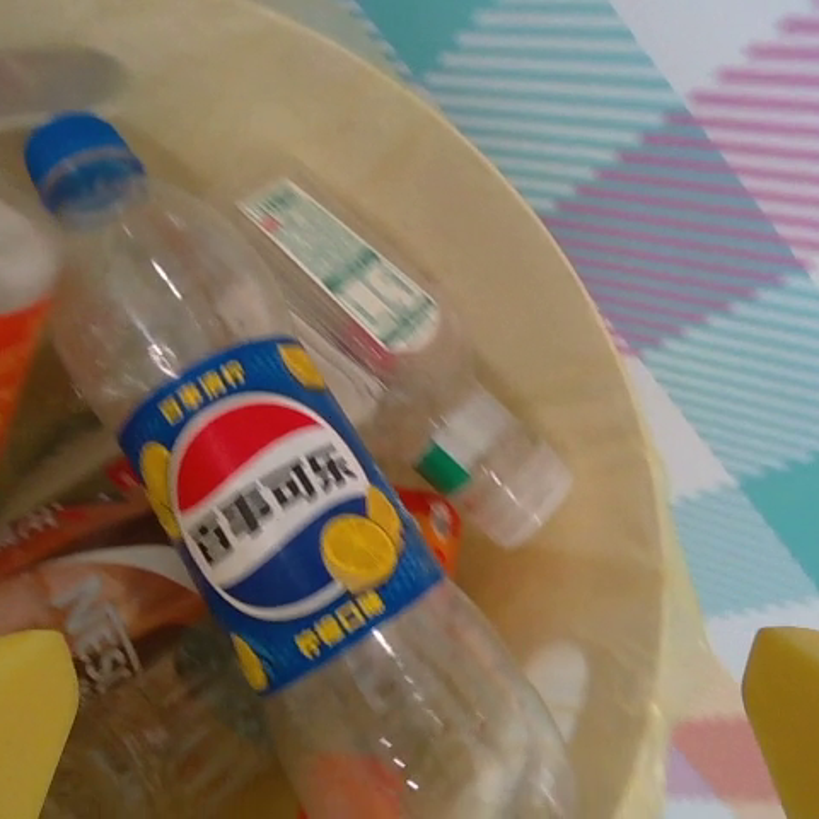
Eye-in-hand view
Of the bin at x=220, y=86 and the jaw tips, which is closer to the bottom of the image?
the jaw tips

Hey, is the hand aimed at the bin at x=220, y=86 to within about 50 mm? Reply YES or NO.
NO

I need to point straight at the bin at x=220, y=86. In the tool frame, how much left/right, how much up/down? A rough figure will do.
left: 6 cm, then up: 7 cm

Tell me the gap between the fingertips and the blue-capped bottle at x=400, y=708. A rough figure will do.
6 cm

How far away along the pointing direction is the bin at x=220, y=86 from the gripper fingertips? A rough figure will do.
18 cm

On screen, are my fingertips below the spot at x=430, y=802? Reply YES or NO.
NO

